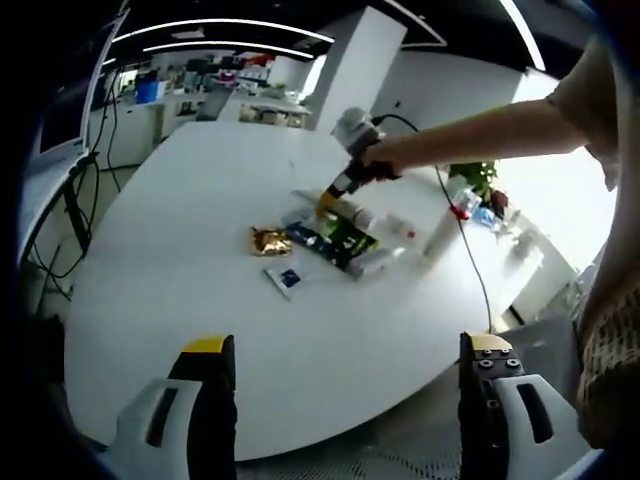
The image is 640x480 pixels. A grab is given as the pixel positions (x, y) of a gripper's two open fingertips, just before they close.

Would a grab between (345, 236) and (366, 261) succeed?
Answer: No

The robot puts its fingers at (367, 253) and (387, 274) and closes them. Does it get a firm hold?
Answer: Yes

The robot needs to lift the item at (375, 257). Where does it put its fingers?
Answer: [[361, 252], [386, 279]]

